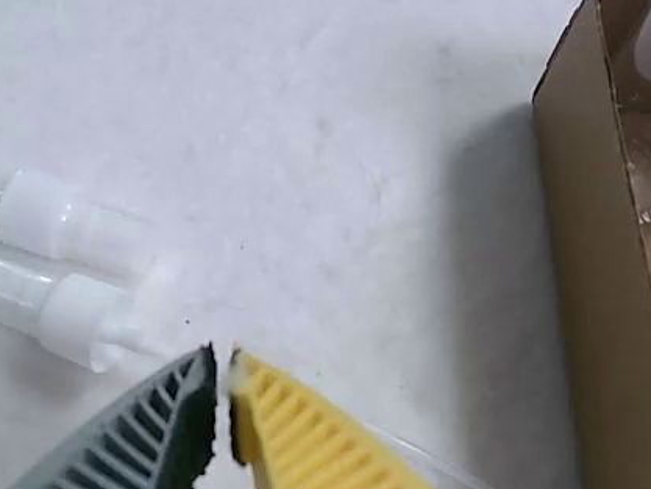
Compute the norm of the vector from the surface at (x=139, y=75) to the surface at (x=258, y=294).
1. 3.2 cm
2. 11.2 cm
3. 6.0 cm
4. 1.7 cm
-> 2
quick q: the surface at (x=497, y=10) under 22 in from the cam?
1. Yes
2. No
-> 1
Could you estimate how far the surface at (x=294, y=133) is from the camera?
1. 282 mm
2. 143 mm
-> 1
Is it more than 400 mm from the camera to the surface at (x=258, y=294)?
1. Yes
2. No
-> 2
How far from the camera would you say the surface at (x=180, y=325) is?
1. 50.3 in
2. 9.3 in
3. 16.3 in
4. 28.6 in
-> 2
